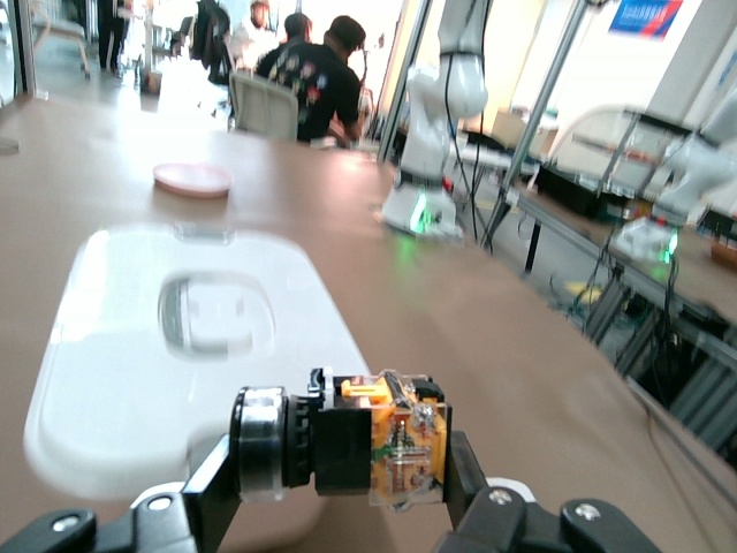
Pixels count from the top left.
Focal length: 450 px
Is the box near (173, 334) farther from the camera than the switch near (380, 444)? Yes.
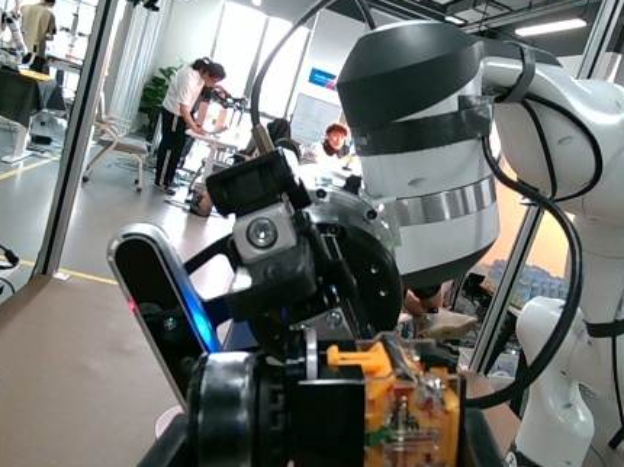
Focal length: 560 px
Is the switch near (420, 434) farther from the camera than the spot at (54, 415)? No.
